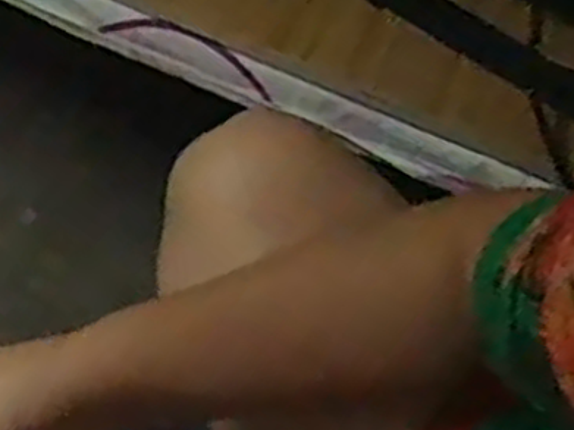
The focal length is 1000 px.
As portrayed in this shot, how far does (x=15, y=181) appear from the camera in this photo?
3.324 feet

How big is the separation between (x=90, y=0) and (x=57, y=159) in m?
0.368

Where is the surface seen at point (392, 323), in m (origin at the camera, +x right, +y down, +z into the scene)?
(0.049, 0.051, 0.480)

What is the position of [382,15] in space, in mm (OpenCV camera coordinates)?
(61, -129, 650)

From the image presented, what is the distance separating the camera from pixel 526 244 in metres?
0.434

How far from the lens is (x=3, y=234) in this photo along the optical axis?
1.030m

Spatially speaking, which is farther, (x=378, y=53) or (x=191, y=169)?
(x=378, y=53)

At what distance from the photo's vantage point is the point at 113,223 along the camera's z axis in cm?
102.2

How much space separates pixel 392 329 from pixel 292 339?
4.8 cm

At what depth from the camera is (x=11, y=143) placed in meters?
1.003

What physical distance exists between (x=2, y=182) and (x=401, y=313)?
646 mm

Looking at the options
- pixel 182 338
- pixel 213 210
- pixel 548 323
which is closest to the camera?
pixel 548 323

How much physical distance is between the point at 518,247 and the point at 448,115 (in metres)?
0.209

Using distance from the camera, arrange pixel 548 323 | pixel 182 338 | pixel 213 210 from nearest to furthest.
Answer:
pixel 548 323 → pixel 182 338 → pixel 213 210

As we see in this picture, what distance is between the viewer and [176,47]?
655 mm

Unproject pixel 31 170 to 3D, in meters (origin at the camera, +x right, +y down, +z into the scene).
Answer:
(-0.263, -0.045, 1.009)

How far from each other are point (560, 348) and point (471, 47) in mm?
288

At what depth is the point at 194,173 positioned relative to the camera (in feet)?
1.769

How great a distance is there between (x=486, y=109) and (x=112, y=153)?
0.467 meters

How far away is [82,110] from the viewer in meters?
0.972

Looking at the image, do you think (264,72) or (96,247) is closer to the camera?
(264,72)

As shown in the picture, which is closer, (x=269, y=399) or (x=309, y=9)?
(x=269, y=399)

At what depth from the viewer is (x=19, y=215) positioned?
3.361ft
